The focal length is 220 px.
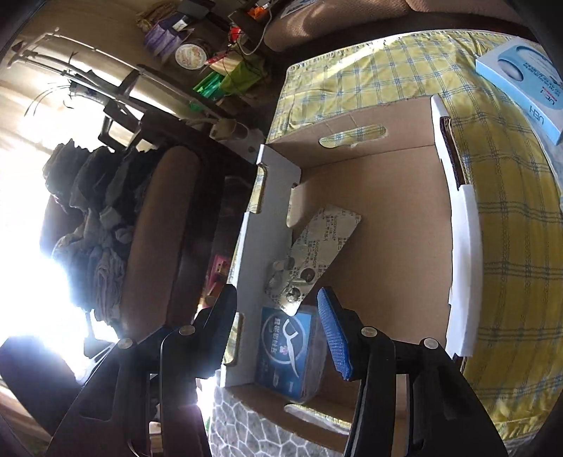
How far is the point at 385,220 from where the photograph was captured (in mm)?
171

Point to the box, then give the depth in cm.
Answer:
[387,218], 17.1 cm

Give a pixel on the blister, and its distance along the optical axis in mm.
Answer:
[313, 253], 190 mm

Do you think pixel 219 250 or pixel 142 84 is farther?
pixel 142 84

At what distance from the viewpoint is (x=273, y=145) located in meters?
0.21

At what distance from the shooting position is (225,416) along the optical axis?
22.2cm

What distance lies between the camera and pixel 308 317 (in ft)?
0.52

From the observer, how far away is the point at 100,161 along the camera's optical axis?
61.2cm

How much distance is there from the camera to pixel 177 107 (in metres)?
1.24

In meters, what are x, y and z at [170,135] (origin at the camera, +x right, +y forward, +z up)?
(-0.372, 0.635, 0.342)

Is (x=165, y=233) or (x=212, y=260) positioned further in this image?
(x=212, y=260)

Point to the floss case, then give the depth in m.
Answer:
(287, 352), 0.161 m

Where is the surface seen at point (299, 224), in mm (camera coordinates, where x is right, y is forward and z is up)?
(25, 232, 10)

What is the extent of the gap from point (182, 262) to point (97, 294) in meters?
0.35

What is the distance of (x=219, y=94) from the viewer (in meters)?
1.19

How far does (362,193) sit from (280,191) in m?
0.08

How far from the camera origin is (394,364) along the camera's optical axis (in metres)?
0.05

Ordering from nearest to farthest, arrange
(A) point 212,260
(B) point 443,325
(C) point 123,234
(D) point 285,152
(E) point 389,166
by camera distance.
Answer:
1. (B) point 443,325
2. (E) point 389,166
3. (D) point 285,152
4. (C) point 123,234
5. (A) point 212,260

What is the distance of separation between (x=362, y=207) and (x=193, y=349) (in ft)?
0.58

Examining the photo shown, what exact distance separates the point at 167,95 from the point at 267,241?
157.0 centimetres
